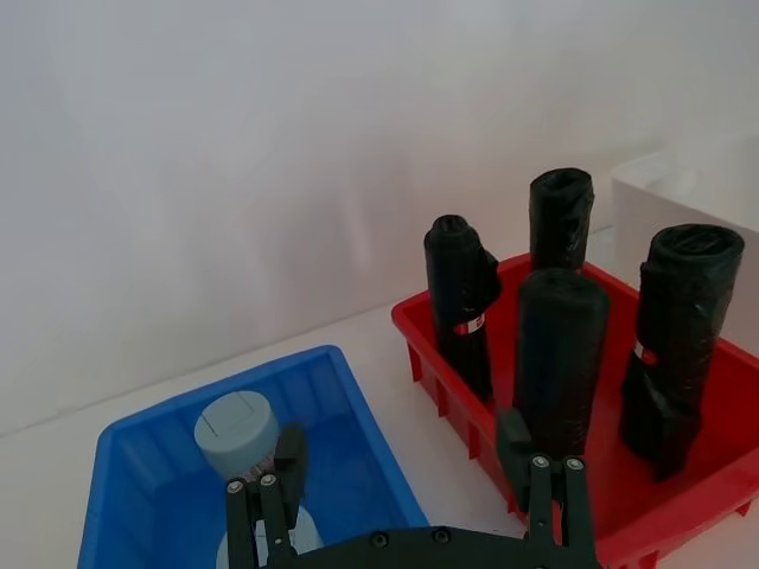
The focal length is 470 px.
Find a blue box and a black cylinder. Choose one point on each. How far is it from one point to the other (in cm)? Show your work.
Blue box: at (157, 494), depth ≈ 34.7 cm
Black cylinder: at (562, 305), depth ≈ 21.9 cm
Offset across the image ≈ 29.4 cm
Depth offset = 34.7 - 21.9 = 12.8 cm
Distance = √(offset across the image² + depth offset²) = √(29.4² + 12.8²) = 32.1 cm
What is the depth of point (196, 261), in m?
0.422
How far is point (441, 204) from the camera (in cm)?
48.9
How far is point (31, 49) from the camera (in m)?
0.311
